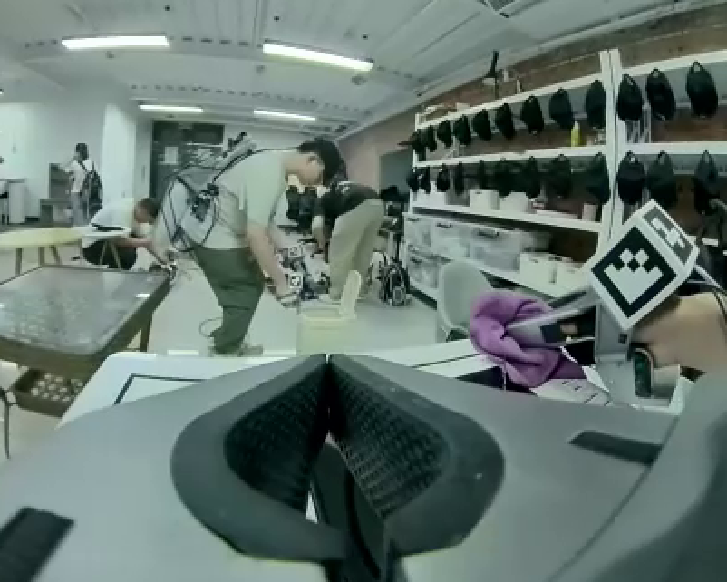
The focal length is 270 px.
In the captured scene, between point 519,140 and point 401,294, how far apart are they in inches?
70.38

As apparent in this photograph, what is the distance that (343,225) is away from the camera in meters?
2.377

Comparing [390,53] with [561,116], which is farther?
[390,53]

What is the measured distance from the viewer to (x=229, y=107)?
3623 millimetres

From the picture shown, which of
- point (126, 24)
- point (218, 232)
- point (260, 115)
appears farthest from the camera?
point (260, 115)

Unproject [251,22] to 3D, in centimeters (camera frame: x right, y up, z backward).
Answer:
(-119.7, 295.3, -193.2)

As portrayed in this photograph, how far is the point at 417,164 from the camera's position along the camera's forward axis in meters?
2.794

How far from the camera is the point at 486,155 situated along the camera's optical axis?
200.4 centimetres

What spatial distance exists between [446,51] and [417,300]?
10.169 ft

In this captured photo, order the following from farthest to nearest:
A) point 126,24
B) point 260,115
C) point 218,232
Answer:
point 260,115
point 126,24
point 218,232

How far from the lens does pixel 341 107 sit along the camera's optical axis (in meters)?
4.243

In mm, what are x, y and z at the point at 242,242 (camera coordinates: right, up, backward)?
(-594, 224, -1242)

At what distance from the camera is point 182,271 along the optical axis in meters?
2.924

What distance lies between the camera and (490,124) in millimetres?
1935

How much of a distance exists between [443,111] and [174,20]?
10.773 feet

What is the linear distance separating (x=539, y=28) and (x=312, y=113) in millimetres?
3693

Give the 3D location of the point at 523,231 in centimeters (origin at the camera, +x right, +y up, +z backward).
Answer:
(124.3, 40.6, -197.5)

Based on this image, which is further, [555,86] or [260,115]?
[260,115]

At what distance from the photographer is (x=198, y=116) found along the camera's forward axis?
356.4 cm

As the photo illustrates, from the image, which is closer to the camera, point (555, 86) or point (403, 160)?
point (555, 86)

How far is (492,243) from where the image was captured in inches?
82.79

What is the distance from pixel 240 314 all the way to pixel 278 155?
0.879 meters

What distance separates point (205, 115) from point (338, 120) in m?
2.428
